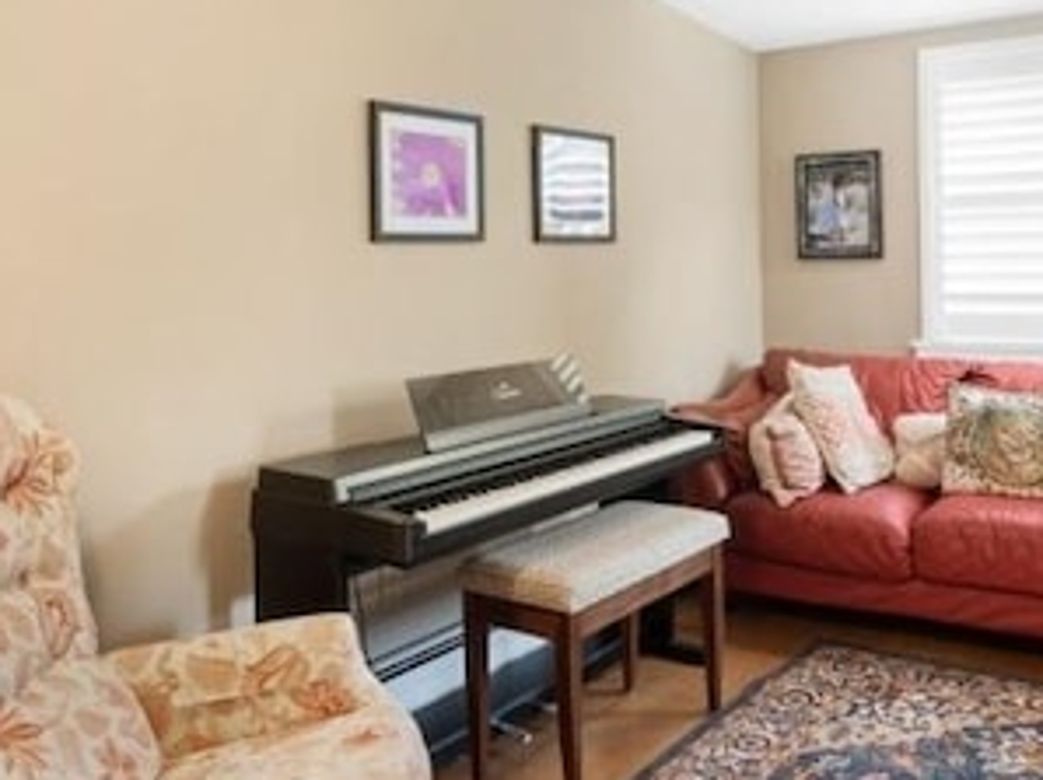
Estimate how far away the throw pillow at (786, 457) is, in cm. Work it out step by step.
Edge pixels: (768, 405), (810, 496)
True size ≈ 34.7 cm
Size in the image = sqrt((810 - 768)^2 + (496 - 405)^2) = 100 px
Focal length ≈ 1060 px
Distance = focal length * true size / size in the image = 1060 * 34.7 / 100 = 367.8 cm
